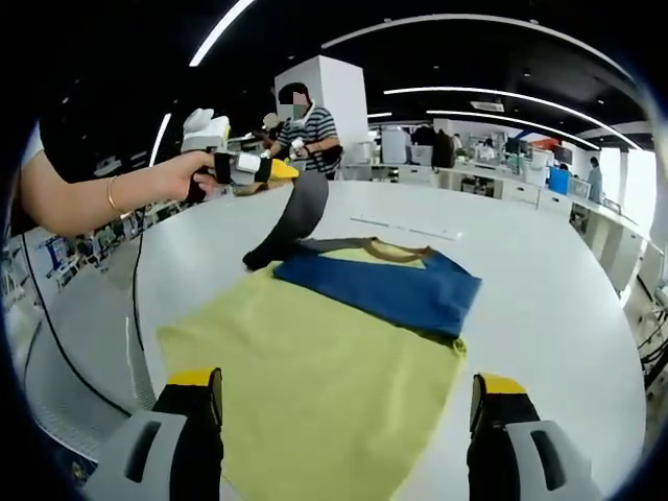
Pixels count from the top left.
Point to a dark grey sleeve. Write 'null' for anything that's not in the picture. column 293, row 214
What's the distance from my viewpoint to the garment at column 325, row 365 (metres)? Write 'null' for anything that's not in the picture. 0.207
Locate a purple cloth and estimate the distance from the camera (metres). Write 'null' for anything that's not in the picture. null
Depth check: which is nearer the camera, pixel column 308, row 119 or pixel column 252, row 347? pixel column 252, row 347
